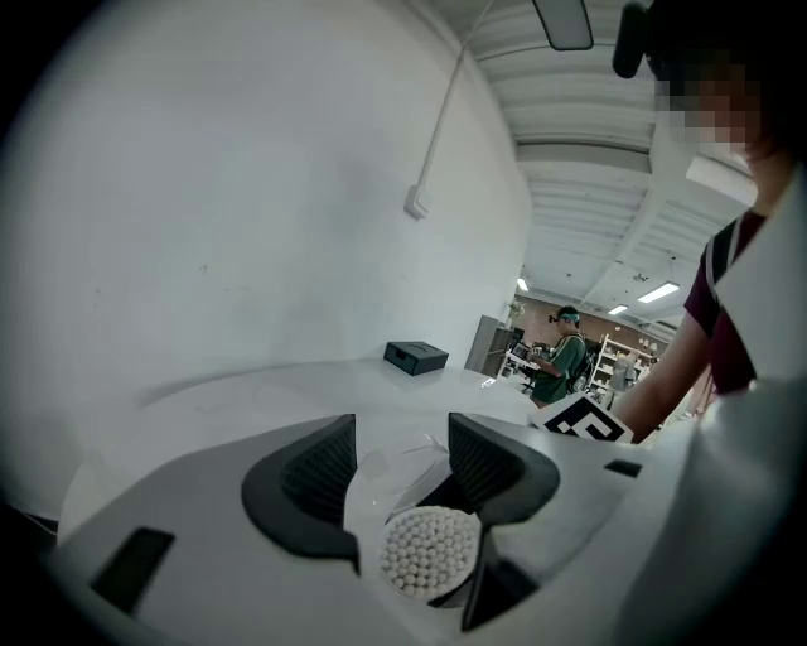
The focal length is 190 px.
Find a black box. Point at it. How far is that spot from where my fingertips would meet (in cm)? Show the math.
Where the fingertips would meet: at (417, 410), depth ≈ 11.0 cm
Black box: at (416, 358), depth ≈ 65.0 cm
Ahead = object depth - fingertip depth = 65.0 - 11.0 = 54.0 cm
Right of the fingertips ≈ 3.6 cm
Down from the fingertips ≈ 7.2 cm
Total distance = √(ahead² + right² + down²) = √(54.0² + 3.6² + 7.2²) = 54.6 cm
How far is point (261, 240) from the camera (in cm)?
33.7
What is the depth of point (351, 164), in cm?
41.2
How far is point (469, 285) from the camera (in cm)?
112.4
